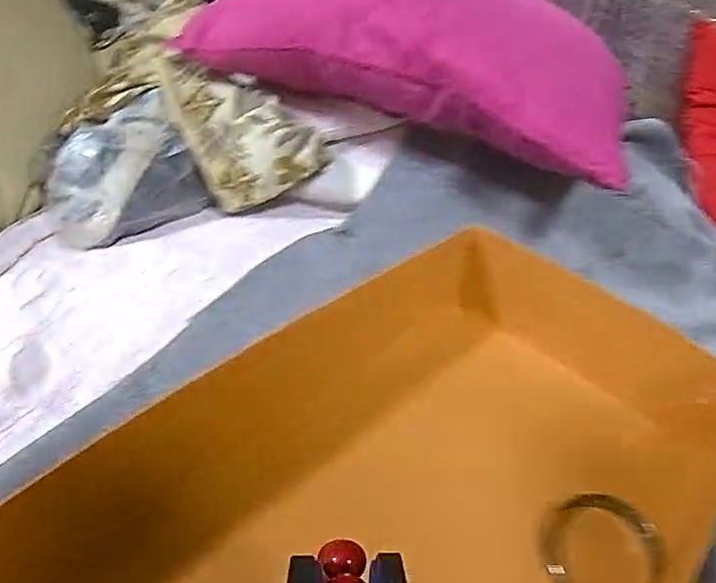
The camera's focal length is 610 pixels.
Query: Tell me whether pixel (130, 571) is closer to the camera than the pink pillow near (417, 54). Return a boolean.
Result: true
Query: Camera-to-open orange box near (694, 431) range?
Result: about 31.5 cm
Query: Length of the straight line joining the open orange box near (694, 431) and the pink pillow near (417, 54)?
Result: about 33.2 cm
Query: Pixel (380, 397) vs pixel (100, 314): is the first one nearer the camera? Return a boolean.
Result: true
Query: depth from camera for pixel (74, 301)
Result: about 38.6 cm
